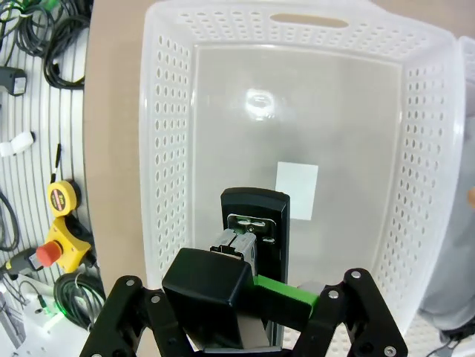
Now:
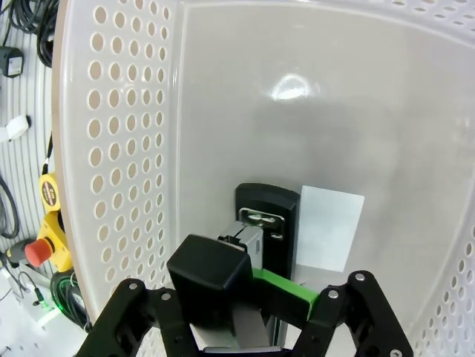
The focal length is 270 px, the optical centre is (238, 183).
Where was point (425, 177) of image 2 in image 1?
[359, 152]
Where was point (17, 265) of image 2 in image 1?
[16, 276]
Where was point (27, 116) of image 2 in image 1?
[32, 132]
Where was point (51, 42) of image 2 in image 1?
[56, 64]
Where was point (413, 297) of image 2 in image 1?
[366, 240]
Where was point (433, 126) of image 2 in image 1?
[360, 118]
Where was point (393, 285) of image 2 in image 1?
[349, 230]
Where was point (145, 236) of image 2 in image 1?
[174, 204]
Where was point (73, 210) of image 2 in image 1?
[142, 176]
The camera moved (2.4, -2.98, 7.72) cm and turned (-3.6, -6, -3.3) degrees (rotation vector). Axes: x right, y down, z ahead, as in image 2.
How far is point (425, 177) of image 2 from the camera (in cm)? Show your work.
Same point in image 1: (359, 152)
Lens distortion: too large to triangulate
Depth ≈ 12.3 cm
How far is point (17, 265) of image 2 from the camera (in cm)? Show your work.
Same point in image 1: (16, 276)
Lens distortion: too large to triangulate
Depth ≈ 49.0 cm
